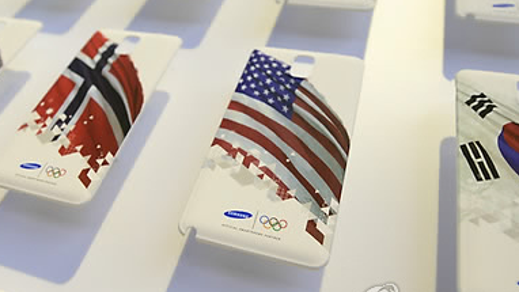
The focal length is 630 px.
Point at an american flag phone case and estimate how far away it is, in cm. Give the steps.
Location: (280, 156)
Edges: (247, 249), (318, 53)
Size in the image = √((318 − 247)² + (249 − 53)²) = 208 px
Real size ≈ 12.0 cm
Depth = focal length × real size ÷ size in the image = 630 × 12.0 ÷ 208 = 36.3 cm
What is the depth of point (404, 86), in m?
0.44
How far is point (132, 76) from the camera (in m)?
0.42
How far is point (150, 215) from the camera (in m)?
0.39
